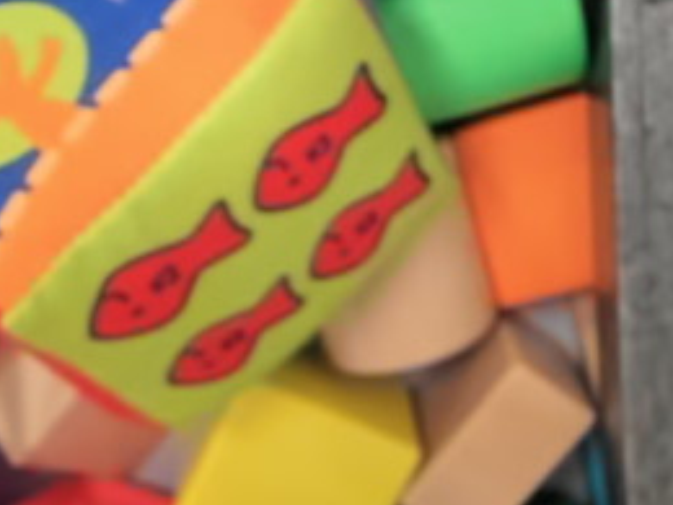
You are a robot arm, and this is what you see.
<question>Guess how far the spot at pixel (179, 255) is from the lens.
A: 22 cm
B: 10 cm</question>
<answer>A</answer>
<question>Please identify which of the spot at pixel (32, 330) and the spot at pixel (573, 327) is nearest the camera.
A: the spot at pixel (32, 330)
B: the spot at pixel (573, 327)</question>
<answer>A</answer>
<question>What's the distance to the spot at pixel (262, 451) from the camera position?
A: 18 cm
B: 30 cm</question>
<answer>B</answer>
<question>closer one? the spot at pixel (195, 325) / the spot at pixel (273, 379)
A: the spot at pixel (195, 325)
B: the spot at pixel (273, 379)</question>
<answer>A</answer>
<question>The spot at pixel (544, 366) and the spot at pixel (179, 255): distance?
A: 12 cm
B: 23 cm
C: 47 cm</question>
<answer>A</answer>
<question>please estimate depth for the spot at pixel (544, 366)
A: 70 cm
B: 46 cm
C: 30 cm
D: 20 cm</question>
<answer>C</answer>
